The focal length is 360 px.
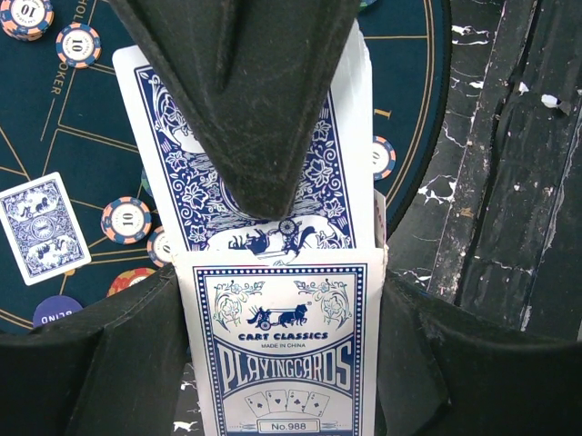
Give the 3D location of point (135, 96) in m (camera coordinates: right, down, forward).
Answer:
(-0.042, -0.035, 0.101)

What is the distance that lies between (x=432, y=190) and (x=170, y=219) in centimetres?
29.0

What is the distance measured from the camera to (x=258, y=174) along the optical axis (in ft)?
0.280

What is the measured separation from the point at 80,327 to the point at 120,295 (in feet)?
0.081

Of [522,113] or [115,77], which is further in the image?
[522,113]

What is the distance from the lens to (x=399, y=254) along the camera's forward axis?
0.337 metres

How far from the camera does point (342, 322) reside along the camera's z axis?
0.114 m

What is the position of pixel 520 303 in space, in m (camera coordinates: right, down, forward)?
(0.230, 0.081, 0.343)

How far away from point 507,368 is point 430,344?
28 mm

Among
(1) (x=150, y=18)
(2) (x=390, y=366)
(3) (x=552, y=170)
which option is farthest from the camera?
(3) (x=552, y=170)

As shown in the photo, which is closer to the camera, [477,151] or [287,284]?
[287,284]

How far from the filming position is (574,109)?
0.344 m

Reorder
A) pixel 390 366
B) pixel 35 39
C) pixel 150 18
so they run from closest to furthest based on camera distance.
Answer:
pixel 150 18 < pixel 390 366 < pixel 35 39

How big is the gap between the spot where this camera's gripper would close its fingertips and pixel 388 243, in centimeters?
21.2

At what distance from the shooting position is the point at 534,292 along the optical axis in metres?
0.341

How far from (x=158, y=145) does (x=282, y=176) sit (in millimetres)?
43

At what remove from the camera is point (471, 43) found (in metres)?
0.340

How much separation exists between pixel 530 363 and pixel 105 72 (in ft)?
1.226

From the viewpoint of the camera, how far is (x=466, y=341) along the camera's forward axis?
66 millimetres

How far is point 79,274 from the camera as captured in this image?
0.322 meters

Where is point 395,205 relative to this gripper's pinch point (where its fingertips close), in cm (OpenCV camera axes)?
(10.6, -3.2, 18.4)

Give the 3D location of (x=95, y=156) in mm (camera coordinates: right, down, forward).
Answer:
(-172, -59, 323)

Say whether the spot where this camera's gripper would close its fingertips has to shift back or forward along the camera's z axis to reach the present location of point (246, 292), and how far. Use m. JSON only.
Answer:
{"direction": "back", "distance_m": 0.037}

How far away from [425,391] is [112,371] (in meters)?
0.070

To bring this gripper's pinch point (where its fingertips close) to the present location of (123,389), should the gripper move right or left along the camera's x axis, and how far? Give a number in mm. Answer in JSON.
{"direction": "left", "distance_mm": 34}

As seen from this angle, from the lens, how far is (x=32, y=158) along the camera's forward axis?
1.053ft

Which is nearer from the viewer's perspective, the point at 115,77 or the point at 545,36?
the point at 115,77
